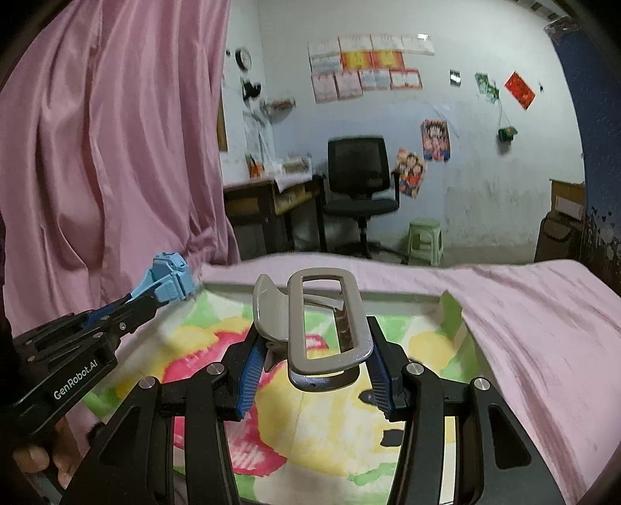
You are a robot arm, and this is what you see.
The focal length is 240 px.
Of the grey hair clip @ [326, 322] and the tray @ [458, 334], the lower depth value goes to the tray.
The tray @ [458, 334] lies at a distance from the point at [267, 125] of about 7 ft.
The z-distance from the camera to the point at [349, 129] is 6 ft.
The range from the camera to the point at [429, 184] is 6 ft.
Measured from the camera, the point at [446, 189] is 6 ft away.
Along the optical axis, the point at [267, 125] is offset behind the point at [161, 195] by 3 ft.
As far as I can tell, the point at [498, 224] is 5 ft from the camera.
